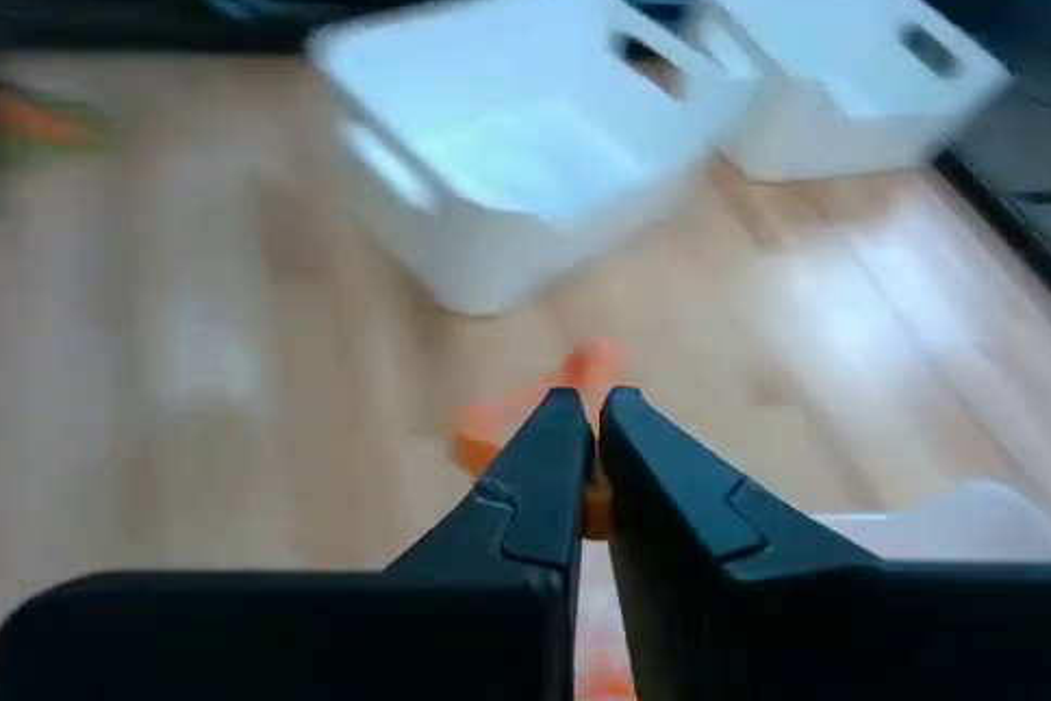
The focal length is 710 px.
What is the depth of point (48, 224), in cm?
32.5
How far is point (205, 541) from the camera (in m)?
0.25
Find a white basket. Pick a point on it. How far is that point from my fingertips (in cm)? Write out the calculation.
Where the fingertips would meet: at (601, 428), depth ~ 10.9 cm
White basket: at (526, 148), depth ~ 43.6 cm
Ahead = object depth - fingertip depth = 43.6 - 10.9 = 32.7 cm
Right of the fingertips ~ -1.5 cm
Down from the fingertips ~ -11.6 cm
Straight-line distance = sqrt(ahead**2 + right**2 + down**2) = sqrt(32.7**2 + (-1.5)**2 + (-11.6)**2) = 34.7 cm
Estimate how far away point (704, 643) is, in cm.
6.3
